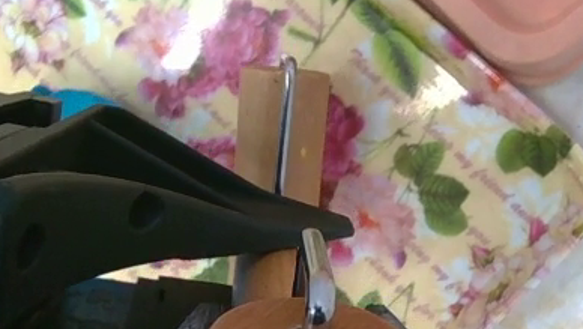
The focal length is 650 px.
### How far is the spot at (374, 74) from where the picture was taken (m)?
0.237 m

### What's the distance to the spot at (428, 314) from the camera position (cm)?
23.8 cm

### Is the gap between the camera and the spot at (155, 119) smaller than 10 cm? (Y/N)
N

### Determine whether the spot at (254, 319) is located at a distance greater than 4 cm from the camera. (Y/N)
Y

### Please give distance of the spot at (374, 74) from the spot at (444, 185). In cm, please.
4.7 cm

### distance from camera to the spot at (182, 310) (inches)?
6.9 in

